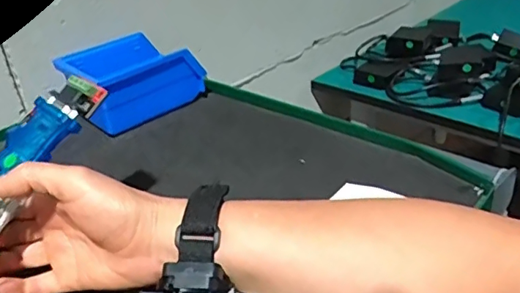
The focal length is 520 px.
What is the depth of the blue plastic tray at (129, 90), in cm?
62.3
